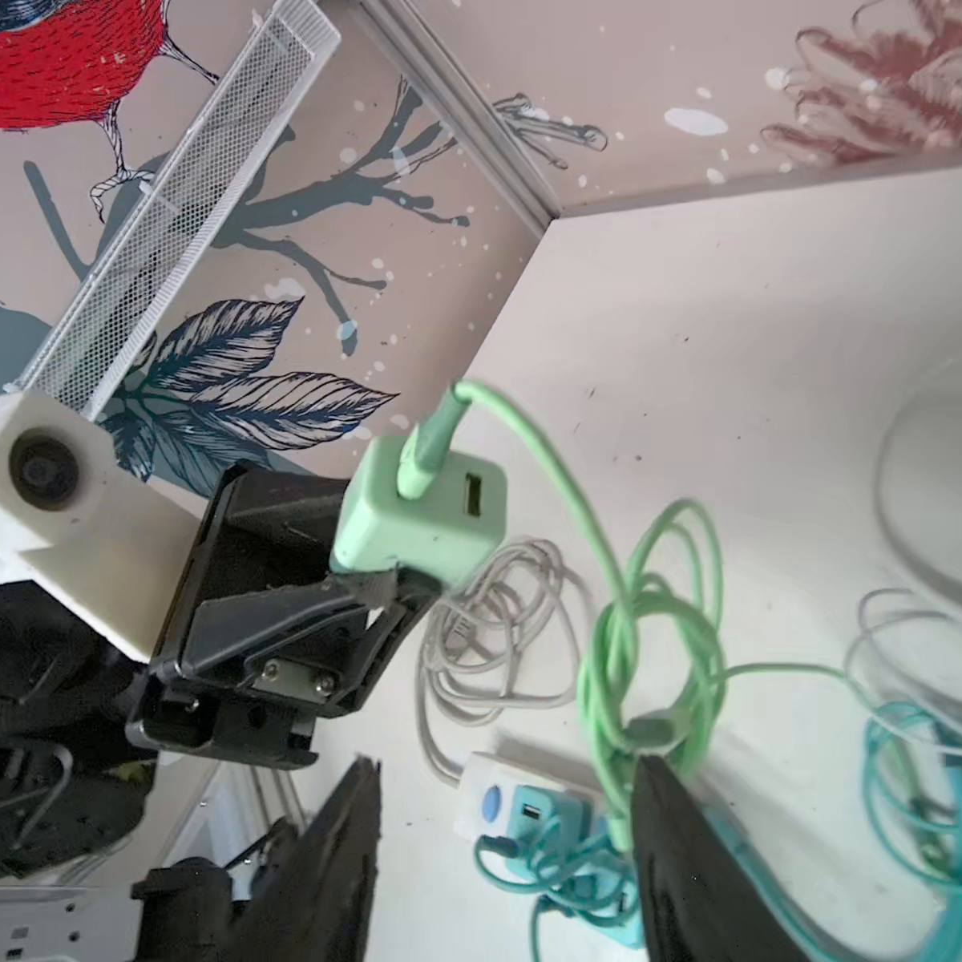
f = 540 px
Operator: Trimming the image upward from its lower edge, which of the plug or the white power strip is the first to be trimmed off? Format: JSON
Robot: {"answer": "the white power strip"}
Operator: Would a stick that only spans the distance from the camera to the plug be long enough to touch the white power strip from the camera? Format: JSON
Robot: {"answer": "no"}
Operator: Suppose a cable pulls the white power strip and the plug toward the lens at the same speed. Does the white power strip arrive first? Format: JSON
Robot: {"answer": "no"}
